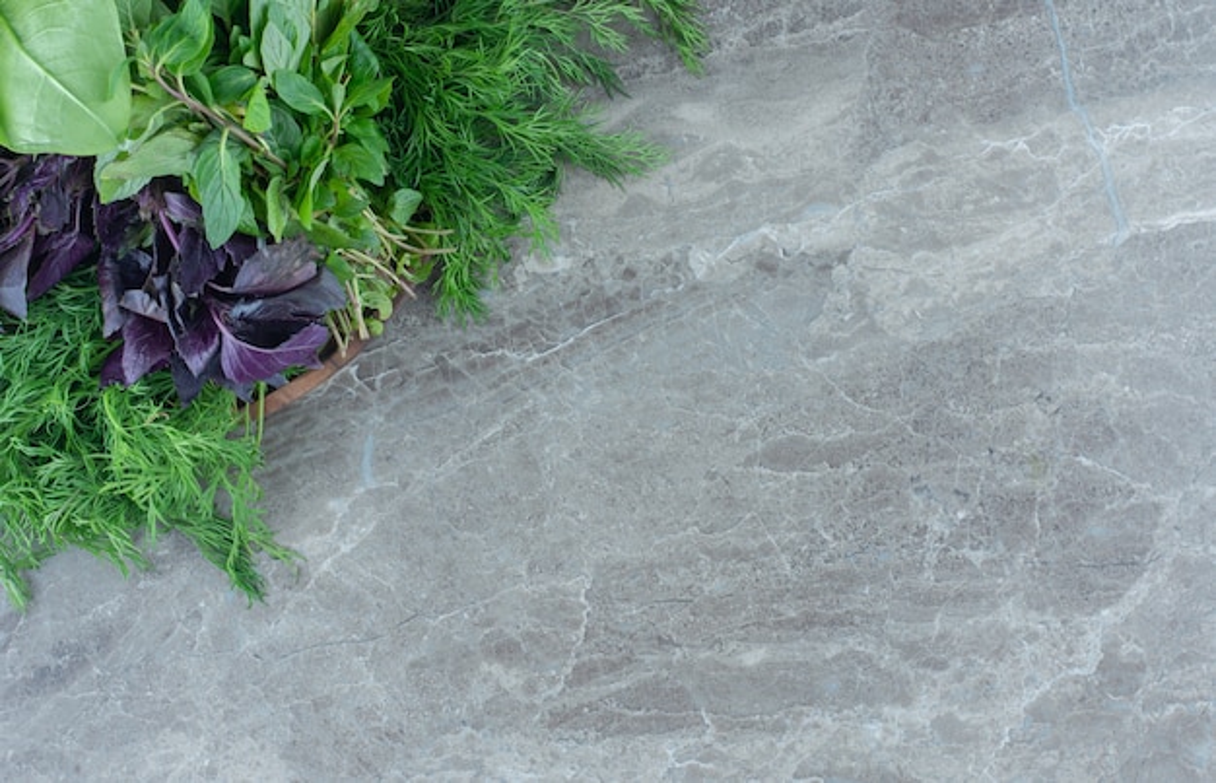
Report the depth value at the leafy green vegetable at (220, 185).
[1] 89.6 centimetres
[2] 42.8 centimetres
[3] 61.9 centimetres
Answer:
3
